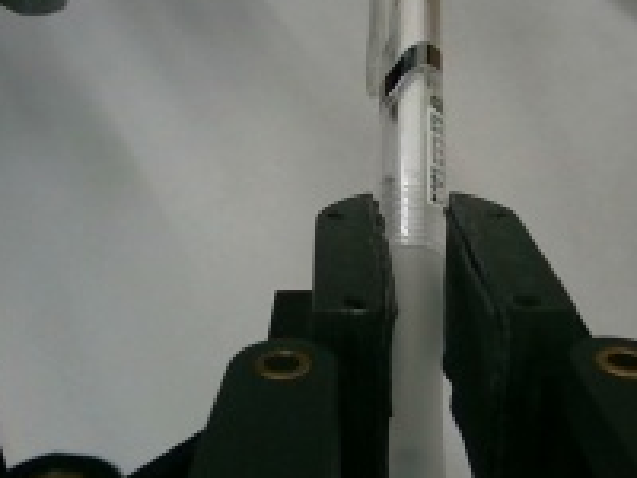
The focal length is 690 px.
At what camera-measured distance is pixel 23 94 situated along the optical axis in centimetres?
26.4

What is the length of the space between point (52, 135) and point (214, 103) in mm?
62

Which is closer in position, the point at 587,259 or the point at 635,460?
the point at 635,460

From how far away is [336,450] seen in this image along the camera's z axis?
61 mm

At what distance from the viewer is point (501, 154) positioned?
0.667 ft

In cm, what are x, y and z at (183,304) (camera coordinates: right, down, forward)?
(-4.0, 1.9, 20.9)

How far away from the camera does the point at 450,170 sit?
20.5 cm

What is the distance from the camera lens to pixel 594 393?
0.210 ft

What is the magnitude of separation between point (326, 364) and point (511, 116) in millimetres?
157

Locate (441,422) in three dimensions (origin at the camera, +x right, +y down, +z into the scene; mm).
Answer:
(16, 23, 89)

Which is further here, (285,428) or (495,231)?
(495,231)

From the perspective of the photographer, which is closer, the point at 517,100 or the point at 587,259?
the point at 587,259

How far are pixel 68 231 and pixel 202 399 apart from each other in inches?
3.05

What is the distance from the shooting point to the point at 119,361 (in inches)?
8.11

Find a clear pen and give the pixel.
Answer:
(409, 144)

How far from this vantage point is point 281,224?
0.212 m

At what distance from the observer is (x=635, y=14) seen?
21.2 cm

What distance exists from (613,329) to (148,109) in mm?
167
